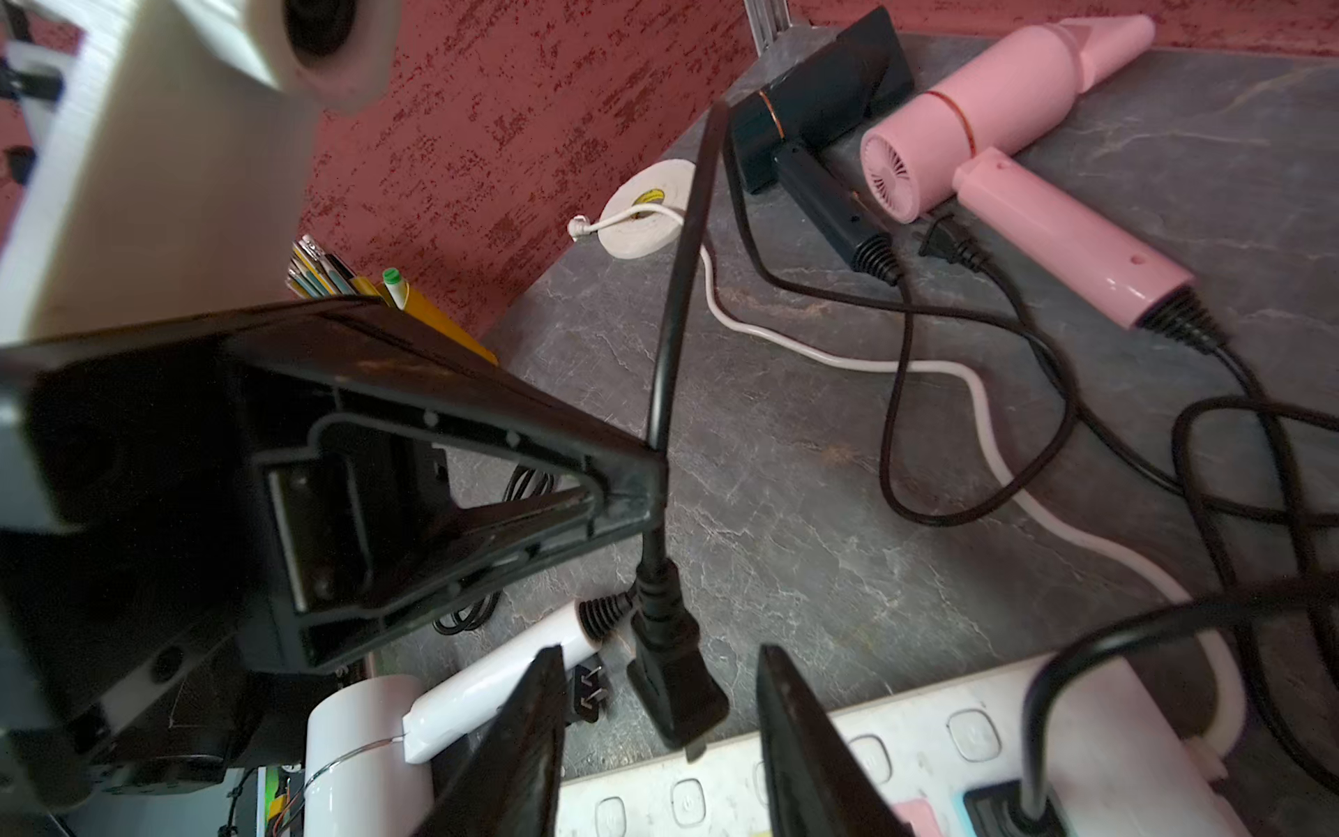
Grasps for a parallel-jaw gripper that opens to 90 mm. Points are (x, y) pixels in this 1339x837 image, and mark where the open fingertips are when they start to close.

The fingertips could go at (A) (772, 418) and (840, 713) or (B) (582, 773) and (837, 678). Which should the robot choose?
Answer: B

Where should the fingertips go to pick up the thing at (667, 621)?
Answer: [[605, 673], [768, 635]]

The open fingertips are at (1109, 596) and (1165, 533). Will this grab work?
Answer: Yes

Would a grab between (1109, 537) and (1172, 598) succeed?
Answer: No

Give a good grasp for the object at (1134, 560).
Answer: [[1110, 589], [1167, 543]]

